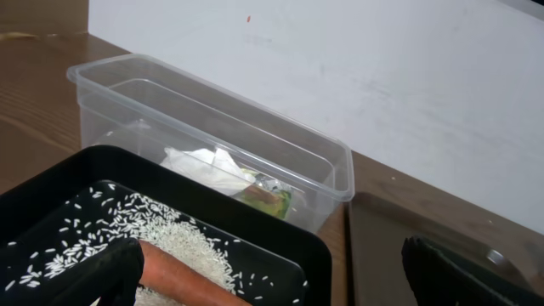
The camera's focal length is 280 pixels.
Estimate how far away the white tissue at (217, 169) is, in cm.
30.5
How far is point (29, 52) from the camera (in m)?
0.480
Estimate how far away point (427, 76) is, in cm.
52.8
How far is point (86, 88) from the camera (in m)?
0.276
